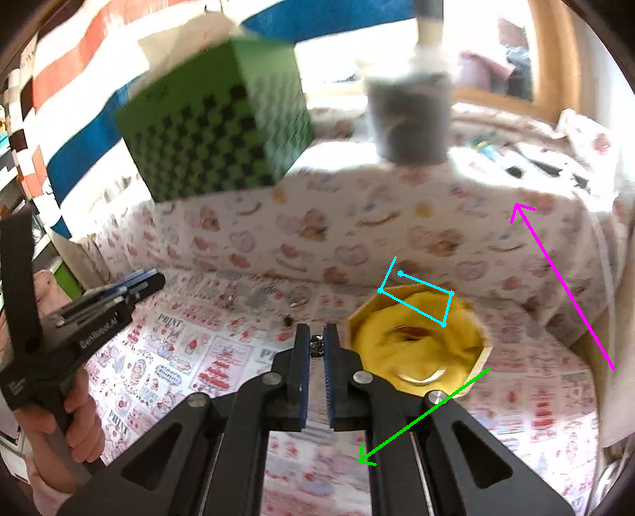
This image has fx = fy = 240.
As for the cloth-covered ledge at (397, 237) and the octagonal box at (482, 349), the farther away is the cloth-covered ledge.
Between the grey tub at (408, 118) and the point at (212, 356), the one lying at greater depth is the point at (212, 356).
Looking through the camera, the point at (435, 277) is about 24.4 centimetres away.
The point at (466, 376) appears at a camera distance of 15.3 centimetres.
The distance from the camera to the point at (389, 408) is 6.1 centimetres.
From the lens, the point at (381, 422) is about 5.6 centimetres away.
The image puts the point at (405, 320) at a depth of 22.1 centimetres.
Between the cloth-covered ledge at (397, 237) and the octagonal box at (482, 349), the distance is 13.1 centimetres.
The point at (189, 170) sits 19.8 centimetres from the camera.
